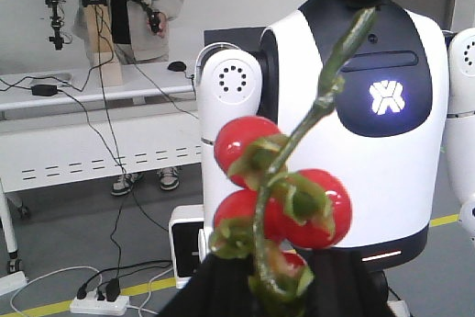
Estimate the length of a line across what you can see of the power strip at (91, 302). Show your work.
Real size ≈ 22.8 cm
Edge pixels: (72, 301), (128, 304)
Size in the image = √((128 - 72)² + (304 - 301)²) = 56 px
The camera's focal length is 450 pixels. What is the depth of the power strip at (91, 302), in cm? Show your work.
Distance from the camera = focal length · real size / size in the image = 450 · 22.8 / 56 = 183.2 cm
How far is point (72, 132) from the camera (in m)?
2.052
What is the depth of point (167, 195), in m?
2.716
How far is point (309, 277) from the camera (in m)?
0.104
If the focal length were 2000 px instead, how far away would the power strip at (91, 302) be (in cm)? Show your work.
Distance from the camera = focal length · real size / size in the image = 2000 · 22.8 / 56 = 814.3 cm
